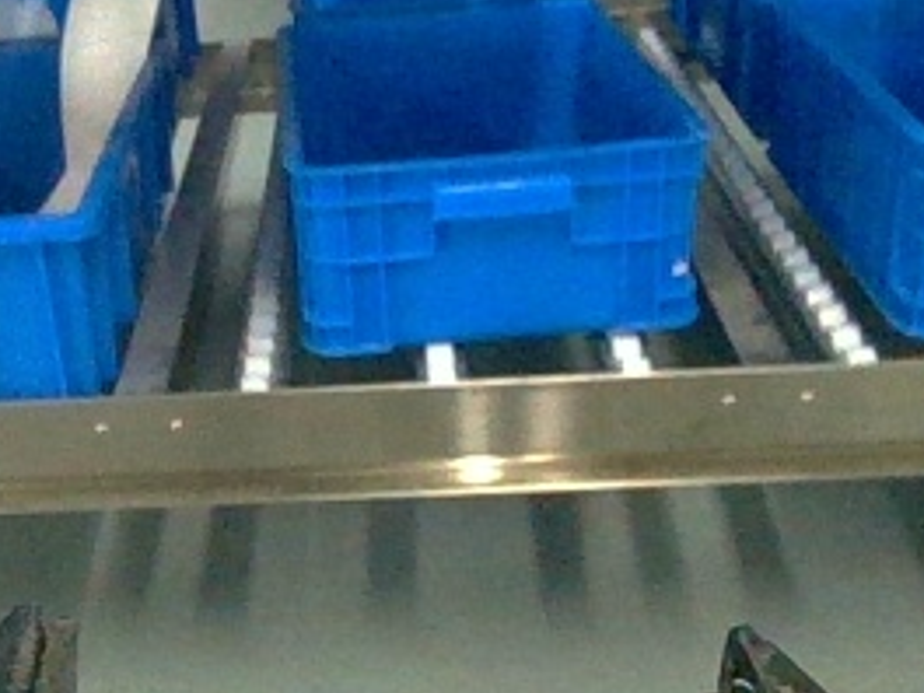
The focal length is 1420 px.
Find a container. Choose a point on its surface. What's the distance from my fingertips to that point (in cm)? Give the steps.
Where the fingertips would meet: pixel (399, 633), depth: about 10.0 cm
Container: pixel (523, 232), depth: about 109.0 cm
Ahead = object depth - fingertip depth = 109.0 - 10.0 = 99.0 cm
Right of the fingertips: about 18.1 cm
Down from the fingertips: about -8.5 cm
Distance = sqrt(ahead^2 + right^2 + down^2) = sqrt(99.0^2 + 18.1^2 + (-8.5)^2) = 101.0 cm
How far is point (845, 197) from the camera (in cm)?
120.4
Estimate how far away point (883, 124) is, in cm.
109.4
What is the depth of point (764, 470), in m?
1.068
